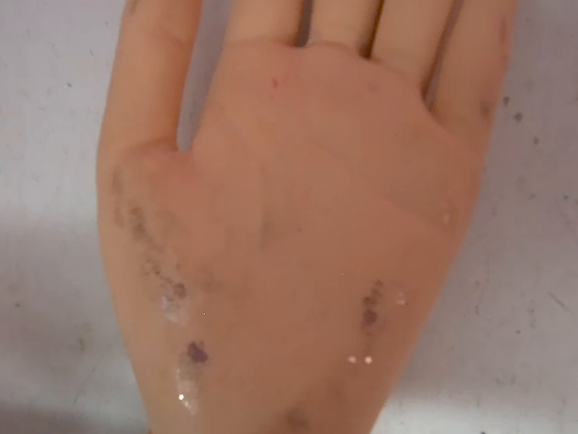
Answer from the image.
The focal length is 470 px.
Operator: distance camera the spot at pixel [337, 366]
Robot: The depth is 99 mm.
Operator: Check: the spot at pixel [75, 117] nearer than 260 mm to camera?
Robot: Yep
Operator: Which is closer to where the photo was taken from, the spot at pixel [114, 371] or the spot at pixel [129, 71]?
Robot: The spot at pixel [129, 71] is nearer the lens.
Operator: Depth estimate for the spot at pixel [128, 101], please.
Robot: 104 mm or so.
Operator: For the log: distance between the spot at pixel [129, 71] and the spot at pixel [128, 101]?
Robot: ~6 mm
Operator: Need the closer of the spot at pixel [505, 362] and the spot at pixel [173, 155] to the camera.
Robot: That would be the spot at pixel [173, 155].
